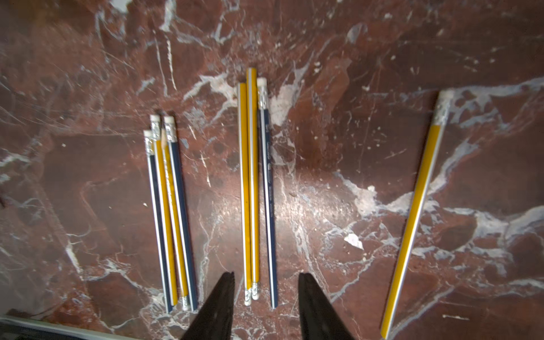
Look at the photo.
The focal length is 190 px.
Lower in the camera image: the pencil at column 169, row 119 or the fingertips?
the fingertips
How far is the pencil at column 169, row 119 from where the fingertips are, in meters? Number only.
0.134
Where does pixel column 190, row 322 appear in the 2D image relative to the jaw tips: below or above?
below
